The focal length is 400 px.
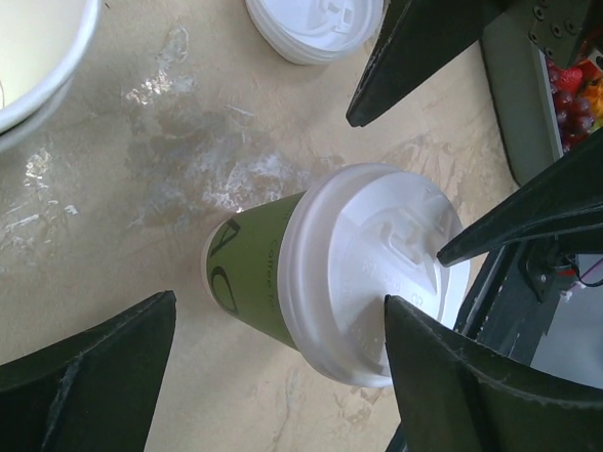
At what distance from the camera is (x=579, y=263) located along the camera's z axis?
55.4 cm

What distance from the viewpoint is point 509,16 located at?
16.9 centimetres

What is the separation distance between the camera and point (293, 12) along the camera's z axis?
0.850 ft

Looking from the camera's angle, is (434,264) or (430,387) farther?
(434,264)

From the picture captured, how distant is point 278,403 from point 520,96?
0.386 m

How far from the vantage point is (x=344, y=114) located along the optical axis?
1.009 ft

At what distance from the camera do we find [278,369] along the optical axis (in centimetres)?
26.2

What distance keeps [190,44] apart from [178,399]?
8.00 inches

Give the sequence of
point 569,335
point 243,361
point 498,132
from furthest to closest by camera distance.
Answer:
point 569,335
point 498,132
point 243,361

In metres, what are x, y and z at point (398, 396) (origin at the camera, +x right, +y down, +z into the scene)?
(0.030, 0.053, 0.122)

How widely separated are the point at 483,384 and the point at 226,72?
0.230 m

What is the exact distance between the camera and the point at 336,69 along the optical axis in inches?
11.99

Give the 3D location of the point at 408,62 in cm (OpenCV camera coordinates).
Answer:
(4.4, -6.8, 16.6)

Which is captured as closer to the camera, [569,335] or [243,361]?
[243,361]

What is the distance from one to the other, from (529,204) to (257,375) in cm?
19.2

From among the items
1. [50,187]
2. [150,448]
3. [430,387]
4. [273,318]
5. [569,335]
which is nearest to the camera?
[430,387]

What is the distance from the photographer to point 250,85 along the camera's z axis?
25.7 cm

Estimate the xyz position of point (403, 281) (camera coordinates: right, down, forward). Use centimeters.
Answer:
(3.9, 2.1, 15.2)

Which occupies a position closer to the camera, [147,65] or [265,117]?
[147,65]

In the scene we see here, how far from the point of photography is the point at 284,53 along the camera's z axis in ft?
0.858

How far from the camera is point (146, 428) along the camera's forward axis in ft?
0.382

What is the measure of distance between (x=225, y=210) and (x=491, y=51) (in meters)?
0.357

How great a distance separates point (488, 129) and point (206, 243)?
357 millimetres
